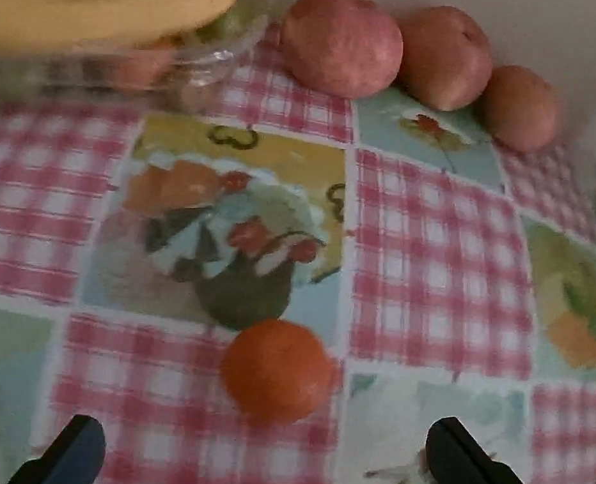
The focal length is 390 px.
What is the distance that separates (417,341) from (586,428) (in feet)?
0.51

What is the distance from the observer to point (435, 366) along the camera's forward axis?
17.6 centimetres

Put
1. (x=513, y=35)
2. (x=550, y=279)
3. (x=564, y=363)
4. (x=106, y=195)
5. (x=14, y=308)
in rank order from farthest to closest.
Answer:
(x=513, y=35)
(x=550, y=279)
(x=564, y=363)
(x=106, y=195)
(x=14, y=308)

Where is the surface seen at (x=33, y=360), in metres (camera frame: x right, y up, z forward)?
(-0.108, -0.045, 0.129)

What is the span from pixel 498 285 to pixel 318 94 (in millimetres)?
160

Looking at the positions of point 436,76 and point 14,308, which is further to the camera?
point 436,76

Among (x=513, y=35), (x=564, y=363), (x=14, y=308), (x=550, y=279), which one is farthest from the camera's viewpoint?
(x=513, y=35)

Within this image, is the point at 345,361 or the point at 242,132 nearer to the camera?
the point at 345,361

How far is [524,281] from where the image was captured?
0.716 ft

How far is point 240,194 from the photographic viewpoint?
188mm

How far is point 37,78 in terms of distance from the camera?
174 millimetres

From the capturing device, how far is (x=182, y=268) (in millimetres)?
164

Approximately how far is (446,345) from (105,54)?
0.22 m

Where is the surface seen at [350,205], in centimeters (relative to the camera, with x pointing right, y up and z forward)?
(2.7, 1.9, 20.3)

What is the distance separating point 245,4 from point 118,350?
0.615 ft

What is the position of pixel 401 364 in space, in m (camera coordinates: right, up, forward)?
(0.049, -0.056, 0.172)

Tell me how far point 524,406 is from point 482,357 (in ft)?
0.14

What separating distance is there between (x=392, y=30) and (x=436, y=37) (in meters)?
0.04

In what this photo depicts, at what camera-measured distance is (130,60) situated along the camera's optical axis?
0.525 feet

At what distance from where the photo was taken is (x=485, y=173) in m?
0.25

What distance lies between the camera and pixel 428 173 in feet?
0.77

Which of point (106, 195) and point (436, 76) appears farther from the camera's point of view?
point (436, 76)

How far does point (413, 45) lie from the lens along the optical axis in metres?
0.24
